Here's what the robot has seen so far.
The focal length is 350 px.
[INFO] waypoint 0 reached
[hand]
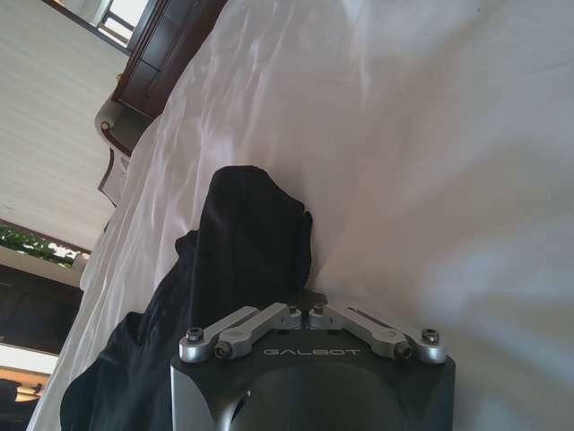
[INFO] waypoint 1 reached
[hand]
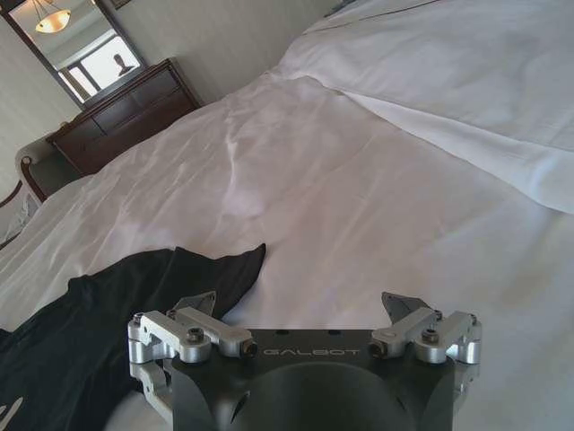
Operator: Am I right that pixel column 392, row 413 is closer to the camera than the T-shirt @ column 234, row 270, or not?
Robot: yes
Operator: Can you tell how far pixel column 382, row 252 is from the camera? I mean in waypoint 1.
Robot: Pixel column 382, row 252 appears at a camera distance of 0.9 feet.
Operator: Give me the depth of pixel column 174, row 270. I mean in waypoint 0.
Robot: The distance from the camera to pixel column 174, row 270 is 1.3 feet.
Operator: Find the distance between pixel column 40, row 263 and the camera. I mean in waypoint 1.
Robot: From the lens, pixel column 40, row 263 is about 2.3 feet away.
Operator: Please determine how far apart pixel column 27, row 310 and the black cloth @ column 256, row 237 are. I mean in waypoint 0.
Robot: A string stretched from pixel column 27, row 310 to the black cloth @ column 256, row 237 would measure 16.3 feet.
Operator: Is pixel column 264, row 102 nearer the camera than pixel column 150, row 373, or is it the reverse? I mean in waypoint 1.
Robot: Between pixel column 264, row 102 and pixel column 150, row 373, the one that comes first in depth is pixel column 150, row 373.
